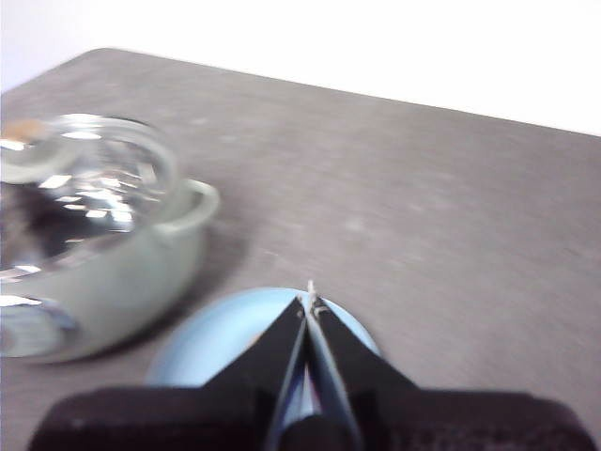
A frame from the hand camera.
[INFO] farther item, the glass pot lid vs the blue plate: The glass pot lid
